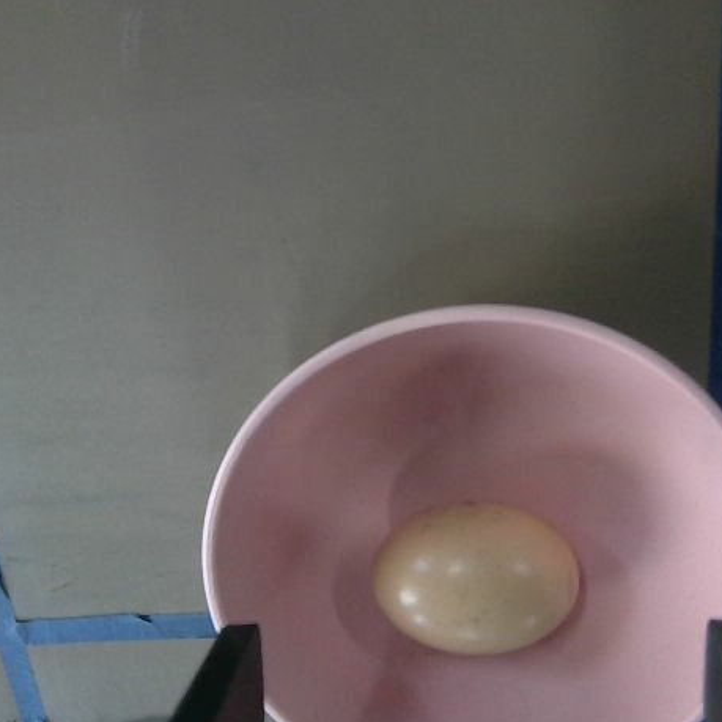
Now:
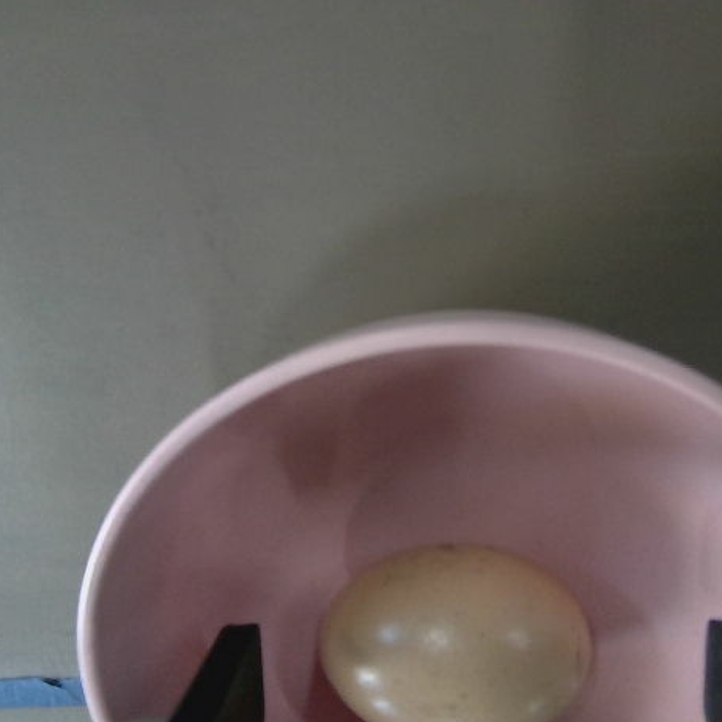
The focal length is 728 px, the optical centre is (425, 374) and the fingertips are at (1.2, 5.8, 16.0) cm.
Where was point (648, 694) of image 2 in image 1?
[624, 618]
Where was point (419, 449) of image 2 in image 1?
[449, 421]
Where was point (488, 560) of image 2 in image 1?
[501, 513]
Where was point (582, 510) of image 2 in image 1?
[573, 473]
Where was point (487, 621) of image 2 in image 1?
[501, 557]
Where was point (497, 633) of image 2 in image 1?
[509, 565]
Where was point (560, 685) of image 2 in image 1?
[555, 604]
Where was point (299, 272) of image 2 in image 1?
[357, 285]
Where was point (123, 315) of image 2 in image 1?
[223, 317]
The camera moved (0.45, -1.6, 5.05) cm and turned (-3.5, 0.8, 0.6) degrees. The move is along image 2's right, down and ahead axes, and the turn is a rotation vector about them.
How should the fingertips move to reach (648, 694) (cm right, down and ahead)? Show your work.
Same point in image 1: (624, 618)
Lens distortion: small
Corrected for the turn = (624, 618) rotated by (3.5, -0.8, -0.6) degrees = (612, 567)
Shift in y = 567 - 694 = -127 px
Pixels from centre = 567 - 374 = 193 px
Depth = (focal length * move down - pixels from centre * move ahead) / shift = (728 * (-1.6) - 193 * 5.05) / (-127) = (-1164.8 - 974.65) / (-127) = -2139.45 / (-127) = 16.8 cm
Right of the camera = (x - centre x) * depth / focal length = (648 - 425) * 16.8 / 728 = 5.1 cm
Down from the camera = (y - centre y) * depth / focal length = (694 - 374) * 16.8 / 728 = 7.4 cm
From the fingertips = (right, down, depth) - fingertips = (5.1, 7.4, 16.8) - (1.2, 5.8, 16.0) = (3.9, 1.6, 0.8) cm
Would closing now pinch that exact spot? maybe
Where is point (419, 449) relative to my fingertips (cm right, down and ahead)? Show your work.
Same point in image 1: (449, 421)
Lens distortion: small
Corrected for the turn = (449, 421) rotated by (3.5, -0.8, -0.6) degrees = (439, 376)
Shift in y = 376 - 449 = -73 px
Pixels from centre = 376 - 374 = 2 px
Depth = (focal length * move down - pixels from centre * move ahead) / shift = (728 * (-1.6) - 2 * 5.05) / (-73) = (-1164.8 - 10.1) / (-73) = -1174.9 / (-73) = 16.1 cm
Right of the camera = (x - centre x) * depth / focal length = (419 - 425) * 16.1 / 728 = -0.1 cm
Down from the camera = (y - centre y) * depth / focal length = (449 - 374) * 16.1 / 728 = 1.7 cm
From the fingertips = (right, down, depth) - fingertips = (-0.1, 1.7, 16.1) - (1.2, 5.8, 16.0) = (-1.3, -4.1, 0.1) cm
Would closing now pinch that exact spot? no
